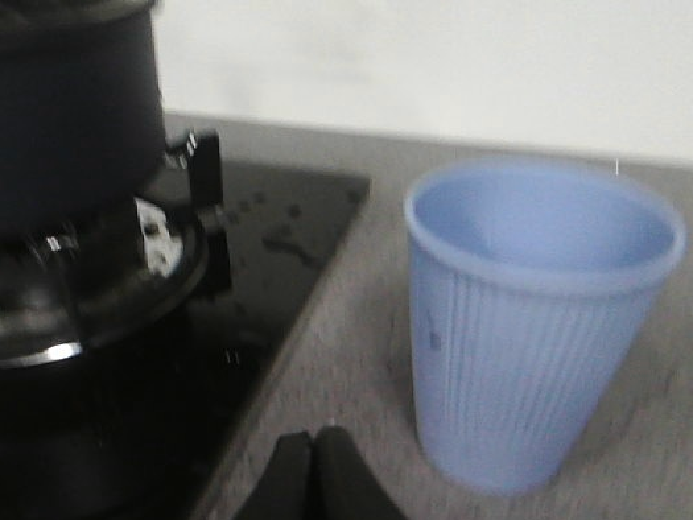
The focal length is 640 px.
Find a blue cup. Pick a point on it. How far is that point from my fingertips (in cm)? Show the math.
Where the fingertips would meet: at (321, 478), depth ≈ 11.7 cm
Blue cup: at (537, 317), depth ≈ 18.3 cm
Ahead = object depth - fingertip depth = 18.3 - 11.7 = 6.6 cm
Right of the fingertips ≈ 6.1 cm
Down from the fingertips ≈ -2.8 cm
Distance = sqrt(ahead^2 + right^2 + down^2) = sqrt(6.6^2 + 6.1^2 + (-2.8)^2) = 9.4 cm
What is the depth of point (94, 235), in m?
0.315
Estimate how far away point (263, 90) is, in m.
0.560
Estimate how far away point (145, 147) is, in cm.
31.3
